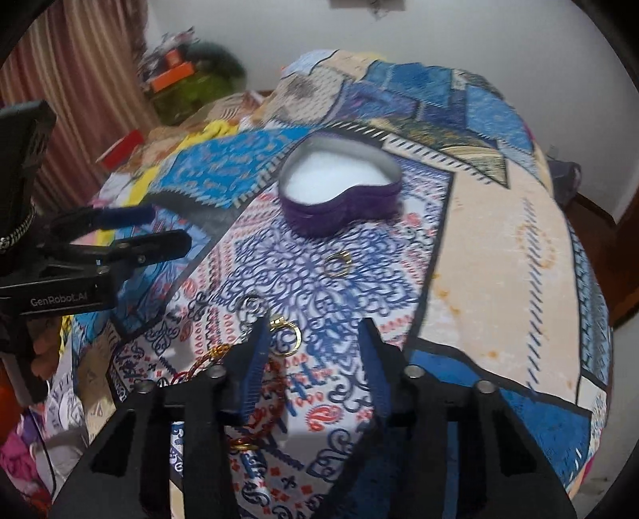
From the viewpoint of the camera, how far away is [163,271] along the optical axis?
18.6 centimetres

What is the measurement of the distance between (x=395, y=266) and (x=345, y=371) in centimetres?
7.8

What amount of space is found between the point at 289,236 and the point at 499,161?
0.953 feet

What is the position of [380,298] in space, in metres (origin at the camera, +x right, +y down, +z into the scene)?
(0.041, 0.020, 0.143)

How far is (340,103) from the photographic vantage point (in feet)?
1.670

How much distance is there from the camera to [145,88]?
111.0cm

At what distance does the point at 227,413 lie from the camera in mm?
61

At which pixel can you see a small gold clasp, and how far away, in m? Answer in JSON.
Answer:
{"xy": [241, 444], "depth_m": 0.096}

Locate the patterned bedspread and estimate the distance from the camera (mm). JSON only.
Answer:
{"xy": [499, 255], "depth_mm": 164}

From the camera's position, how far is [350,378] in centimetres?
11.7

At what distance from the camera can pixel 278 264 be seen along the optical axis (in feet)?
0.560

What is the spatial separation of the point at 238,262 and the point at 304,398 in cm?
11.3

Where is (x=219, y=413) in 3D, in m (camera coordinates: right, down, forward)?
(-0.027, 0.045, 0.060)

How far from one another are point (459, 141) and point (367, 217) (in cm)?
19.6

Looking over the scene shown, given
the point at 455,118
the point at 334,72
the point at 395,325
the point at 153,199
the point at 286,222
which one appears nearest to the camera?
the point at 395,325

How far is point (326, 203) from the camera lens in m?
0.161

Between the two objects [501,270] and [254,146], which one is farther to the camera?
[254,146]

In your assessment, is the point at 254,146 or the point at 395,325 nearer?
the point at 395,325

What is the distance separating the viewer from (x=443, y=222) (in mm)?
187
